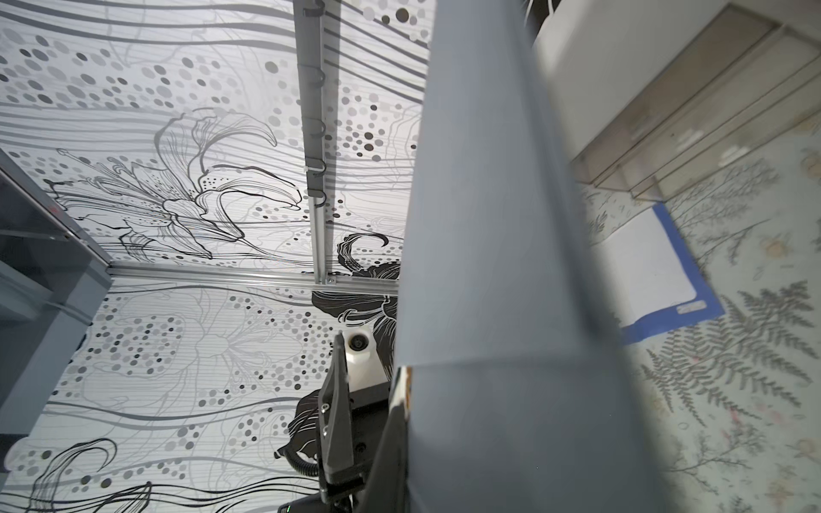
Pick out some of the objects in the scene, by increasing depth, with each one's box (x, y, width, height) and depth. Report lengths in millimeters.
1. blue clipboard: [622, 203, 103, 142]; 279 mm
2. white paper sheet: [594, 209, 103, 118]; 341 mm

